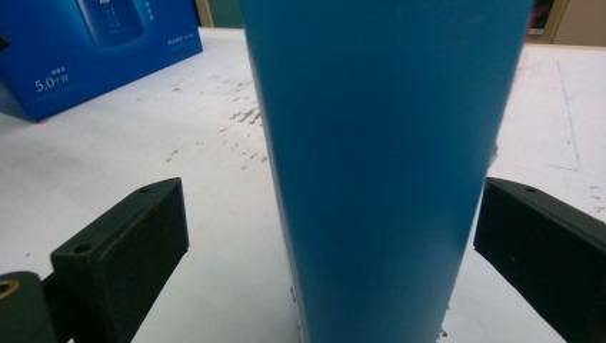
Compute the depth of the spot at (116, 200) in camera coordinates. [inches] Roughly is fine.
It's roughly 8 in from the lens.

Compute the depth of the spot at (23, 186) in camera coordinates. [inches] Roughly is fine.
It's roughly 9 in from the lens.

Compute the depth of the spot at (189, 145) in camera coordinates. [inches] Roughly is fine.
It's roughly 10 in from the lens.

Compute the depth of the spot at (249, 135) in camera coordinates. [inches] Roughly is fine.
It's roughly 10 in from the lens.

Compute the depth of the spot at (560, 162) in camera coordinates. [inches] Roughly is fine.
It's roughly 8 in from the lens.

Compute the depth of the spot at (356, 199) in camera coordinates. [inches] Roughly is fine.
It's roughly 2 in from the lens.

